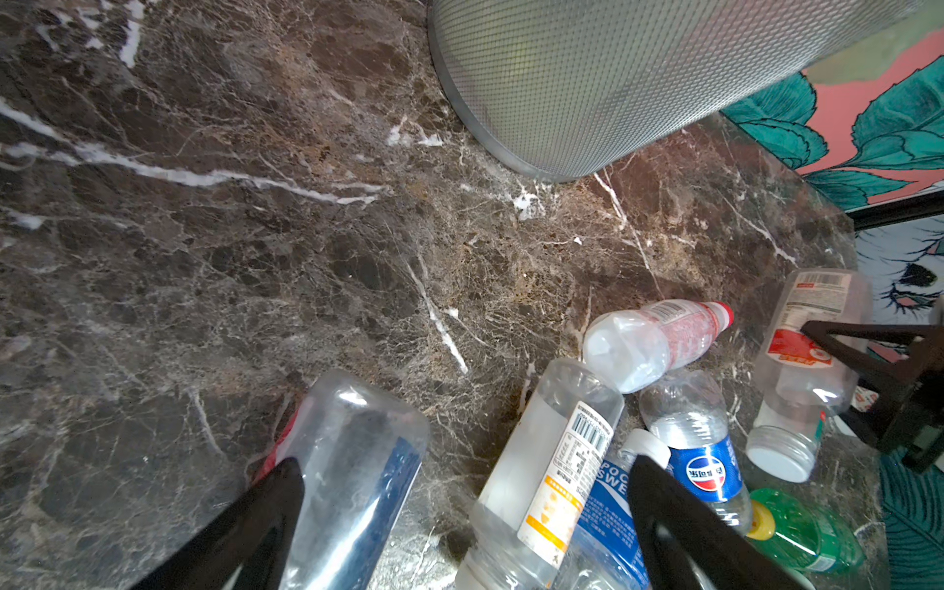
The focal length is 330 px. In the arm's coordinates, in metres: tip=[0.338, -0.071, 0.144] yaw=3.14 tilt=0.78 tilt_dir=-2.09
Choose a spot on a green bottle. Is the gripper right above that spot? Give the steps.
Green bottle: pixel (801, 535)
Where the gripper would land: (367, 410)
Gap right in the image ~ 0.392 m
Gap up in the image ~ -0.124 m
Image right, in the arm's axes = (cos(yaw), sin(yaw)) = (cos(3.14), sin(3.14)) = (-1.000, 0.002)
Image up, in the arm's axes = (-sin(yaw), cos(yaw)) = (-0.002, -1.000)
Move = gap right * image right + gap up * image up = 0.392 * (-1.000, 0.002) + (-0.124) * (-0.002, -1.000) = (-0.392, 0.125) m
Target = tip + move = (0.338, -0.071) + (-0.392, 0.125) = (-0.054, 0.054) m
Distance to move = sqrt((-0.392)**2 + 0.125**2) = 0.411 m
Lined up (within 0.02 m)? 0.411 >= 0.02, so no
